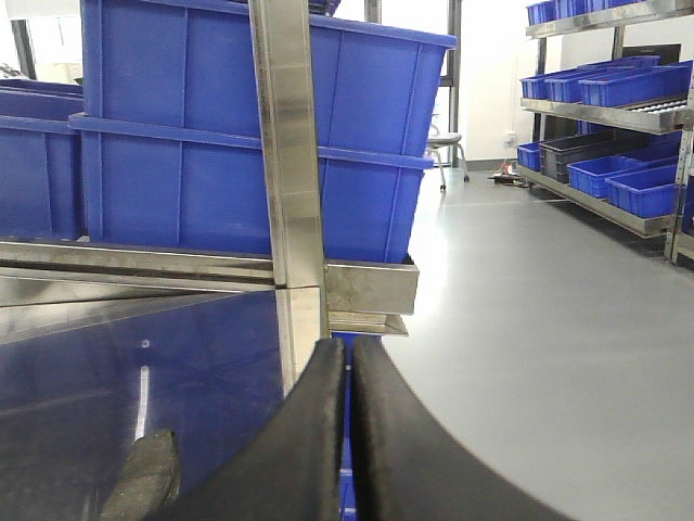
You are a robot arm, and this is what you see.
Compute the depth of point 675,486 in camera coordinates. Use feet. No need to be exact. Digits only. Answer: 5
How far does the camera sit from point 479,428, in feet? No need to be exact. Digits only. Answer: 6
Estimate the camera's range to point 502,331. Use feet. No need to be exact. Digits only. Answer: 8
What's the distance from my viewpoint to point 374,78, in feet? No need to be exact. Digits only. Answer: 2
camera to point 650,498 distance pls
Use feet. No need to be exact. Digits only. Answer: 5
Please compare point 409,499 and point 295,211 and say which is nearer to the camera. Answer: point 409,499
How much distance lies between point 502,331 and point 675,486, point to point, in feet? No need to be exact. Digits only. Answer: 3
